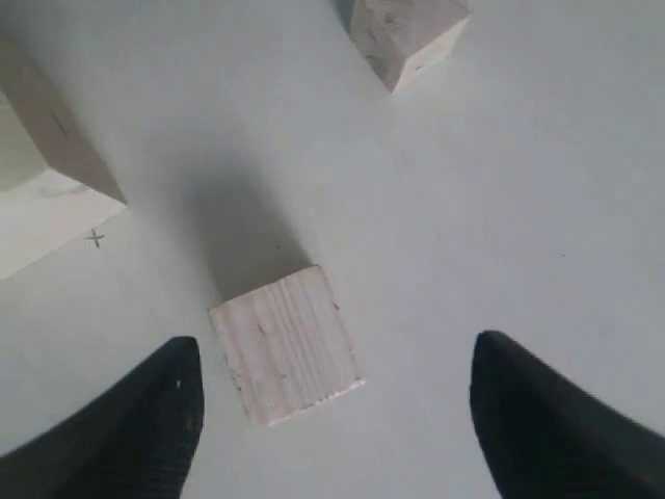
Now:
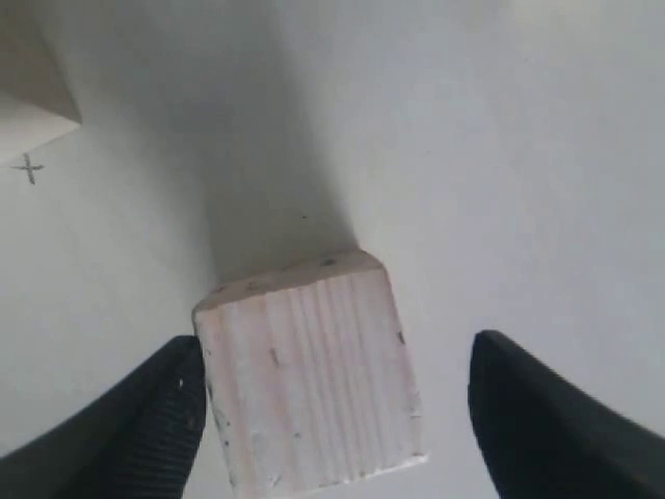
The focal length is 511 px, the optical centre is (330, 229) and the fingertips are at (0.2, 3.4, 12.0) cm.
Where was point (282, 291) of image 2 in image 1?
[260, 289]
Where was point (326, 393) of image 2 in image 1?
[296, 347]
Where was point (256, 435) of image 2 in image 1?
[257, 380]
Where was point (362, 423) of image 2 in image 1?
[321, 363]
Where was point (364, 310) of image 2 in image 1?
[310, 292]
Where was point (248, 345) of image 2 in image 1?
[244, 324]
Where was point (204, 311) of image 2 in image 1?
[214, 308]
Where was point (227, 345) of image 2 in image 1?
[231, 326]
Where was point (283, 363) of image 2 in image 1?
[267, 333]
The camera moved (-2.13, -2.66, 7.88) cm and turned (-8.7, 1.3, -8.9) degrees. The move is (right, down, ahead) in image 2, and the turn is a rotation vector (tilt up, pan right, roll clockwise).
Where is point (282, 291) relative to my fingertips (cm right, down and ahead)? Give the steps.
Match in image 1: (260, 289)
Lens distortion: small
Corrected for the turn = (260, 289) rotated by (8.7, -1.3, 8.9) degrees = (246, 199)
Shift in y = 199 - 291 = -92 px
Pixels from centre = 199 - 229 = -30 px
Depth = (focal length · move down - pixels from centre · move ahead) / shift = (511 · (-2.66) - (-30) · 7.88) / (-92) = (-1359.26 - (-236.4)) / (-92) = -1122.86 / (-92) = 12.2 cm
Right of the camera = (x - centre x) · depth / focal length = (282 - 330) · 12.2 / 511 = -1.1 cm
Down from the camera = (y - centre y) · depth / focal length = (291 - 229) · 12.2 / 511 = 1.5 cm
From the fingertips = (right, down, depth) - fingertips = (-1.1, 1.5, 12.2) - (0.2, 3.4, 12.0) = (-1.3, -1.9, 0.2) cm
Between the fingers? maybe
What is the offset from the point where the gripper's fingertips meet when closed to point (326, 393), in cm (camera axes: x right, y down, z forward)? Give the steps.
Match in image 1: (296, 347)
Lens distortion: small
Corrected for the turn = (296, 347) rotated by (8.7, -1.3, 8.9) degrees = (274, 261)
Shift in y = 261 - 393 = -132 px
Pixels from centre = 261 - 229 = 32 px
Depth = (focal length · move down - pixels from centre · move ahead) / shift = (511 · (-2.66) - 32 · 7.88) / (-132) = (-1359.26 - 252.16) / (-132) = -1611.42 / (-132) = 12.2 cm
Right of the camera = (x - centre x) · depth / focal length = (326 - 330) · 12.2 / 511 = -0.1 cm
Down from the camera = (y - centre y) · depth / focal length = (393 - 229) · 12.2 / 511 = 3.9 cm
From the fingertips = (right, down, depth) - fingertips = (-0.1, 3.9, 12.2) - (0.2, 3.4, 12.0) = (-0.3, 0.5, 0.2) cm
Between the fingers? yes
